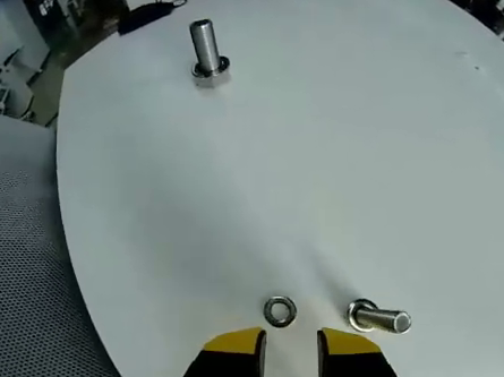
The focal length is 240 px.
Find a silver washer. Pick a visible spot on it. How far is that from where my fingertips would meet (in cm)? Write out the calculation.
Where the fingertips would meet: pixel (299, 322), depth ~ 12.8 cm
Silver washer: pixel (276, 300), depth ~ 14.1 cm
Ahead = object depth - fingertip depth = 14.1 - 12.8 = 1.3 cm
Right of the fingertips ~ -1.3 cm
Down from the fingertips ~ -0.9 cm
Total distance = sqrt(ahead**2 + right**2 + down**2) = sqrt(1.3**2 + (-1.3)**2 + (-0.9)**2) = 2.0 cm
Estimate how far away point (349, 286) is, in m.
0.145
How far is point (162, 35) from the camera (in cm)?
23.8
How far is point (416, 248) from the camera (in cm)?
15.1
